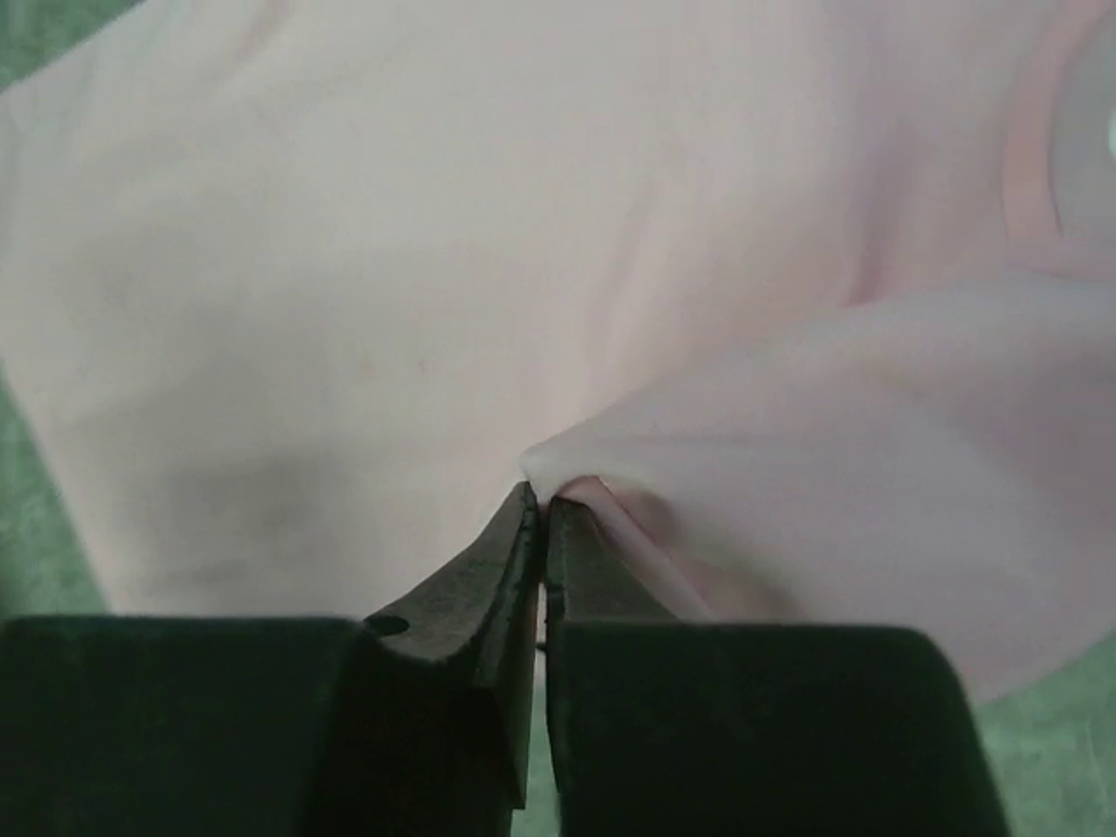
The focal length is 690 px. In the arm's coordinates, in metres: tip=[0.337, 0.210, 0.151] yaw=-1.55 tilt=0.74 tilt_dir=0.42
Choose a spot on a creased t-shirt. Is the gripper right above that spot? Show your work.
Creased t-shirt: at (757, 262)
Spot straight below the gripper: (666, 404)
Offset right in the picture ≈ 0.029 m
Offset up in the picture ≈ 0.052 m
Picture right, in the arm's axes = (cos(yaw), sin(yaw)) = (cos(-1.55), sin(-1.55)) = (0.021, -1.000)
Picture up, in the arm's axes = (-sin(yaw), cos(yaw)) = (1.000, 0.021)
Move = offset right * picture right + offset up * picture up = 0.029 * (0.021, -1.000) + 0.052 * (1.000, 0.021) = (0.053, -0.028) m
Goal = tip + move = (0.337, 0.210) + (0.053, -0.028) = (0.390, 0.182) m
Length of the move = sqrt(0.053^2 + (-0.028)^2) = 0.060 m
Lined up (within 0.02 m)? 0.060 >= 0.02, so no
